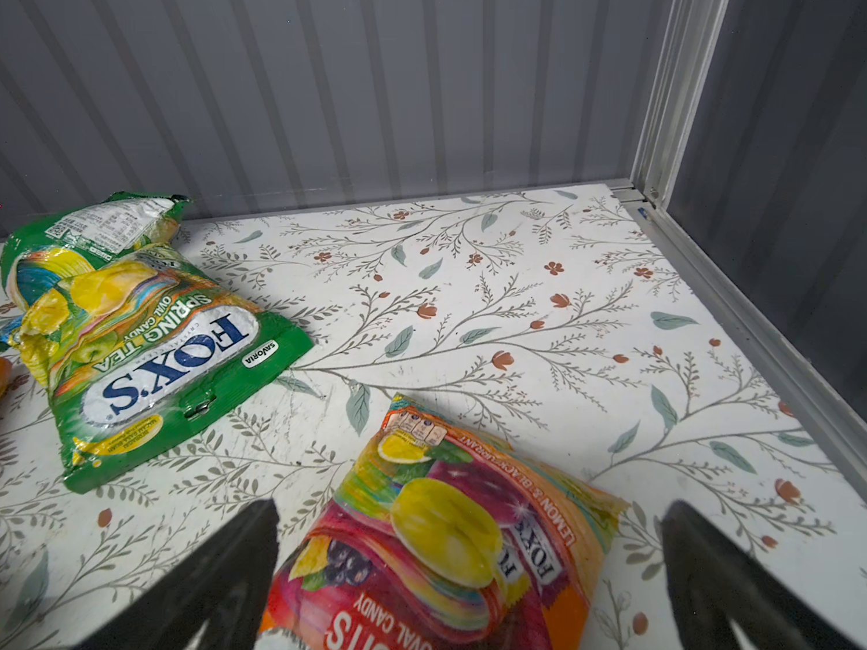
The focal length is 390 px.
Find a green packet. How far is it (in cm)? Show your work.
Position in the image: (144, 347)
Opposite edges: (108, 263), (198, 432)
Span in pixels = √((198 - 108)² + (432 - 263)²) = 191 px
True span ≈ 12.7 cm
Distance from the camera = focal length × true span / span in pixels = 390 × 12.7 / 191 = 25.9 cm
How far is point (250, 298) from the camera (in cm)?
32.4
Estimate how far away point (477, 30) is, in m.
0.38
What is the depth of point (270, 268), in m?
0.35
